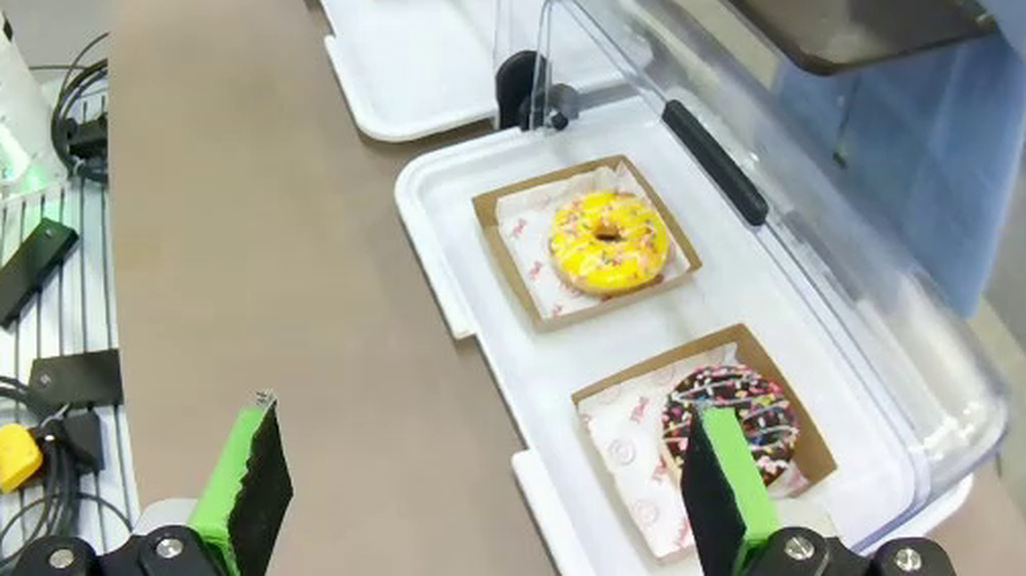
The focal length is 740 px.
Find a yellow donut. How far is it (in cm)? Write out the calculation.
Pixel: (607, 239)
Endpoints: (550, 243), (666, 243)
Span in pixels = 666 - 550 = 116 px
Real span ≈ 9.0 cm
Distance from the camera = focal length * real span / span in pixels = 740 * 9.0 / 116 = 57.4 cm
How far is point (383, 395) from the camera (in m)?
0.516
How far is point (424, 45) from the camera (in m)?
0.771
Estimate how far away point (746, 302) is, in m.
0.542
